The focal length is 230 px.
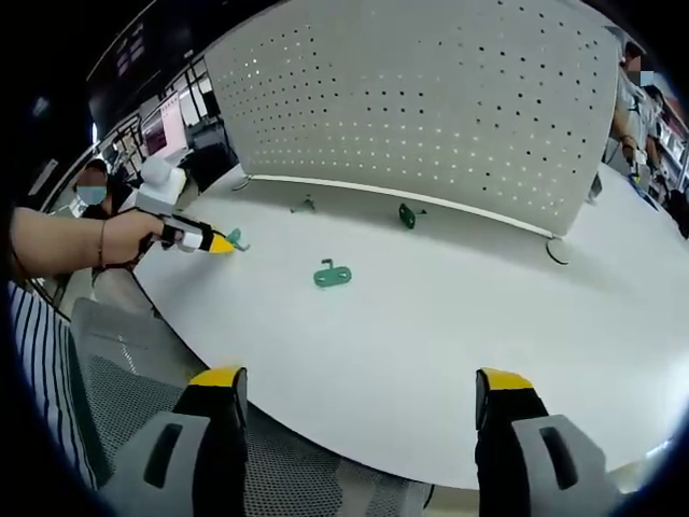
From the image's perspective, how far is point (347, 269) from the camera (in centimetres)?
26.7

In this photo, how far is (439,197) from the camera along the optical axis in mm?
344

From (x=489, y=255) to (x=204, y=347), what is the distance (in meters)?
0.404

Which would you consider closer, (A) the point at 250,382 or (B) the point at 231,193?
(A) the point at 250,382

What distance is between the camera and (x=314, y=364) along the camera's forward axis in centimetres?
21.6

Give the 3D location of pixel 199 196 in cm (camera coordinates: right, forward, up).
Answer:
(-46.6, 52.7, 19.9)

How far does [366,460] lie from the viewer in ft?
0.488

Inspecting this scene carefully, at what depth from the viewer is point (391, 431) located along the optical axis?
16.5cm

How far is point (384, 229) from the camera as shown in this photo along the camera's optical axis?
327 millimetres

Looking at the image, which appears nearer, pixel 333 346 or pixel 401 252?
pixel 333 346

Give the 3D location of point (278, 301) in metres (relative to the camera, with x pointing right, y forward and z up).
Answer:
(-0.101, 0.271, -0.046)

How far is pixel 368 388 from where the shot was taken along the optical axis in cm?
19.5

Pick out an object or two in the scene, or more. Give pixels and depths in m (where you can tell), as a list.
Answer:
- person [92,185]
- mesh chair [118,355]
- green hook [237,239]: 0.351 m

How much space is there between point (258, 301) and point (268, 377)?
10.4cm

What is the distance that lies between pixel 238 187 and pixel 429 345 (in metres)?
0.540

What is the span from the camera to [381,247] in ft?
1.006

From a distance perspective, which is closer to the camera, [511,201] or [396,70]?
[396,70]

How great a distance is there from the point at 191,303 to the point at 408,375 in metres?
0.327
